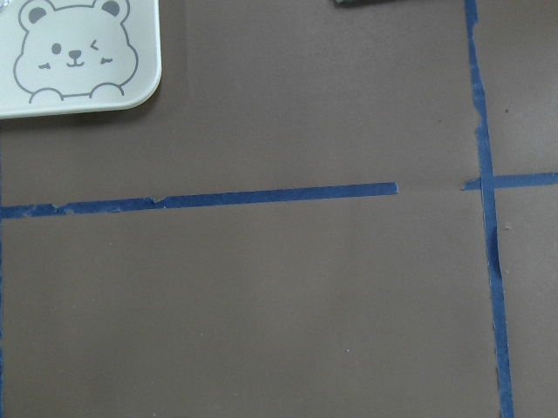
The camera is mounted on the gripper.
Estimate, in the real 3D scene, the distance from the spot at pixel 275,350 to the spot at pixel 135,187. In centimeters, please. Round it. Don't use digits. Seventeen centimetres
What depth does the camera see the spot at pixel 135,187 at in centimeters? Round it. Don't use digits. Thirty-three centimetres
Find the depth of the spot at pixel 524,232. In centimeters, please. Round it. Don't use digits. Thirty-two centimetres
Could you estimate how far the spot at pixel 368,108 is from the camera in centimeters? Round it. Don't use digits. Thirty-three centimetres
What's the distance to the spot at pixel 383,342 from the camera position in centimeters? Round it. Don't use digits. Thirty-one centimetres
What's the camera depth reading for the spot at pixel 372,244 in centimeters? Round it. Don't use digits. Thirty-two centimetres
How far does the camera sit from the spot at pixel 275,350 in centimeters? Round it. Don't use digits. Thirty-two centimetres
